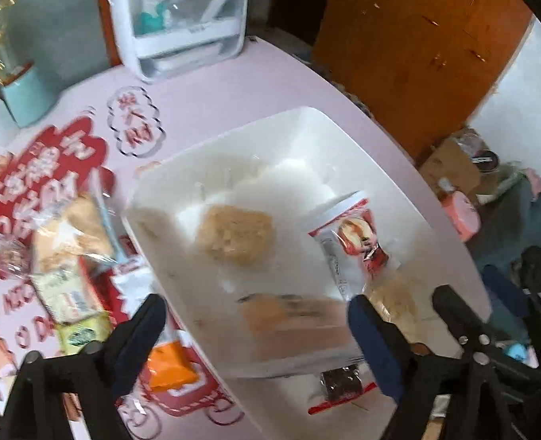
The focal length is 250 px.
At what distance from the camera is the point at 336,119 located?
0.416m

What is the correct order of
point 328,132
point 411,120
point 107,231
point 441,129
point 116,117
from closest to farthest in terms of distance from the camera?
point 107,231 → point 328,132 → point 116,117 → point 441,129 → point 411,120

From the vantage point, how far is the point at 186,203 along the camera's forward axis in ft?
0.876

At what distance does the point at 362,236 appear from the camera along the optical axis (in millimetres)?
239

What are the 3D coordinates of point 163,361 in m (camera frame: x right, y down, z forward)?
(-0.099, 0.133, 0.186)

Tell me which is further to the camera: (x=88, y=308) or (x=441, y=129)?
(x=441, y=129)

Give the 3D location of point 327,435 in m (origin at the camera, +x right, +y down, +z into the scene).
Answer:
(0.068, 0.232, 0.184)

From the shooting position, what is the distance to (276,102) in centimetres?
41.1

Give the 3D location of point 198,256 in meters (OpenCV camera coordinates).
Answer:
(-0.078, 0.039, 0.256)

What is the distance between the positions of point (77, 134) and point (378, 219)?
49.6 centimetres

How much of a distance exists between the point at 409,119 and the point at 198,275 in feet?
5.881

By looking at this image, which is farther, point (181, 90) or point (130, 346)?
point (181, 90)

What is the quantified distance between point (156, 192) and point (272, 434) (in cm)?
23.7

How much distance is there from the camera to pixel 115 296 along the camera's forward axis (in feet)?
0.720

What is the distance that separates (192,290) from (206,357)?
0.108m

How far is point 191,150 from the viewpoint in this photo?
8.44 inches

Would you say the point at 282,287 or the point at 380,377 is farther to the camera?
the point at 282,287

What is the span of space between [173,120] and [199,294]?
0.910 feet

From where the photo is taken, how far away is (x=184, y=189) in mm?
248

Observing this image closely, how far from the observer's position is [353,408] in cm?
20.1

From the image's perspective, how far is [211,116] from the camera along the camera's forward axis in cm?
36.7

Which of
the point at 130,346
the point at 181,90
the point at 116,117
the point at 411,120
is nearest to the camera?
the point at 130,346

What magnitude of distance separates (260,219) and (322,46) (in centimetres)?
213.2
